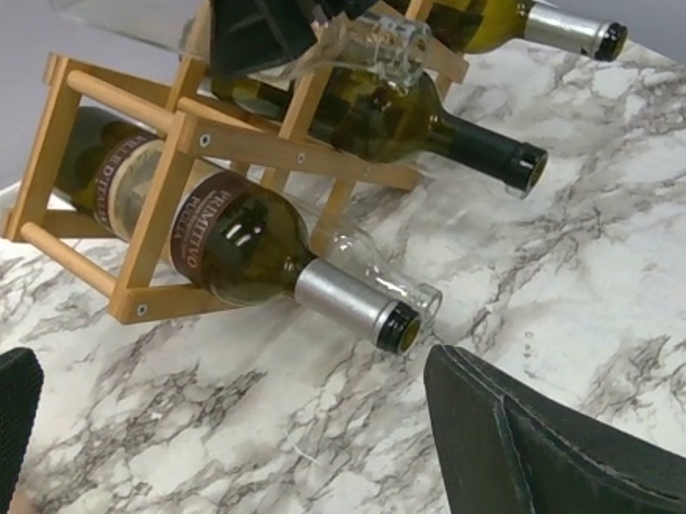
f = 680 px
Question: Is the wine rack @ <210, 130> still farther away than 300 mm along the line the tool tip is pointing?
Answer: No

Question: Does the wine rack @ <210, 130> lie left or right of the jaws?
Answer: left

